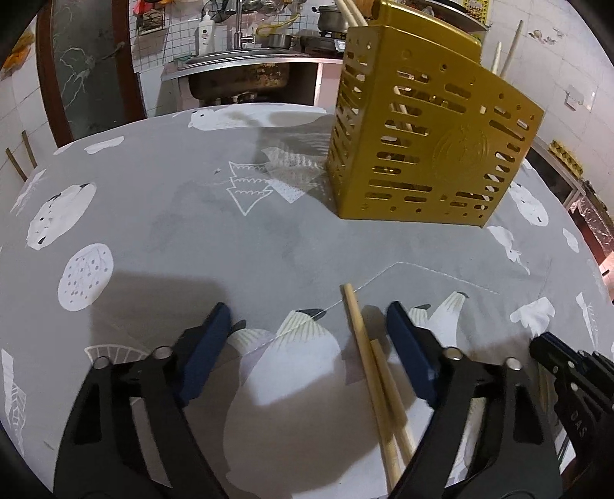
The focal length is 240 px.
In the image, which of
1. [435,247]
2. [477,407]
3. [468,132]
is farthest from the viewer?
[435,247]

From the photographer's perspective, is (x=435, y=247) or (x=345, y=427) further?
(x=435, y=247)

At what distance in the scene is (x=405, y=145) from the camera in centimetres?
12.4

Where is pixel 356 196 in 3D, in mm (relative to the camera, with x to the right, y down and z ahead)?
(33, -32, 154)

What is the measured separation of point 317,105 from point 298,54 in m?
0.26

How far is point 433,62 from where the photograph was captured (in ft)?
0.27

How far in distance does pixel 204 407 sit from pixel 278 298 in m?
0.07

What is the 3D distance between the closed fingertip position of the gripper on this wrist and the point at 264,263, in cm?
3.5

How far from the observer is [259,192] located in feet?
0.57

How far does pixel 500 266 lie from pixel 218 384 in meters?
0.22

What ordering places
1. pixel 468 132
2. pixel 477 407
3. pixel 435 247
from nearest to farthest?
pixel 477 407, pixel 468 132, pixel 435 247

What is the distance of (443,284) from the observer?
138mm

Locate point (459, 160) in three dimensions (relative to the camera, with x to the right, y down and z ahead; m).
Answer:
(0.105, -0.057, 0.131)

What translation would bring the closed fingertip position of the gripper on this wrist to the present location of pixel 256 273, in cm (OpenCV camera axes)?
(-2.8, -1.8, 0.3)

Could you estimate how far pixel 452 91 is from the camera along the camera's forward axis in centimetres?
9.3

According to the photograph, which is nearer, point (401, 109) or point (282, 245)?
point (401, 109)

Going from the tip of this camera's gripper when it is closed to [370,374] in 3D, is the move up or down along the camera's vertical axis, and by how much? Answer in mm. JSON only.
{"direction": "down", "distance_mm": 30}

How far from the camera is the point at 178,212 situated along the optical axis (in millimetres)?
155

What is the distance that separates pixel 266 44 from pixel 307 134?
4.133 ft

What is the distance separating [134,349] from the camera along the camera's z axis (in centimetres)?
9.5

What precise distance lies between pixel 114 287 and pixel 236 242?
0.295 feet

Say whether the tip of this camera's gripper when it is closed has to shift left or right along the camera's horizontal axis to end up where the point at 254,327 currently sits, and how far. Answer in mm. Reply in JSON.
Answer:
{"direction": "left", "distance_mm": 27}

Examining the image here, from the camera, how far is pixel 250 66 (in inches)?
28.22

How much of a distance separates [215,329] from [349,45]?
0.19 meters

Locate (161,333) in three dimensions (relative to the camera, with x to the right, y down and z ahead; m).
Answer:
(-0.078, 0.048, 0.104)

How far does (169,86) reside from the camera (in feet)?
3.10

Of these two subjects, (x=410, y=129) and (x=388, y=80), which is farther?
(x=410, y=129)
